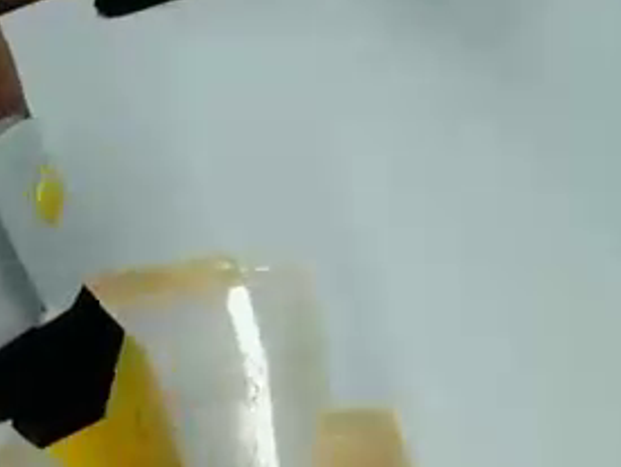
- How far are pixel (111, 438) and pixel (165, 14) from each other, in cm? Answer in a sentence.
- Pixel (165, 14) lies at a distance from pixel (111, 438) of about 41.2 cm.
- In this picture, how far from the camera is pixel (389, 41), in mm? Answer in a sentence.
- The range from the camera to pixel (389, 41) is 363 mm.
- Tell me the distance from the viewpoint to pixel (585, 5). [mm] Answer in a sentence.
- Relative to the camera, pixel (585, 5) sits at a depth of 447 mm.
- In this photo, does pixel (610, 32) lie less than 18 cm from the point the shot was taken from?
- No.
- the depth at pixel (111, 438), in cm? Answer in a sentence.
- In this image, the depth of pixel (111, 438) is roughly 8.0 cm.
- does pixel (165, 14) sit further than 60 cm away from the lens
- No.
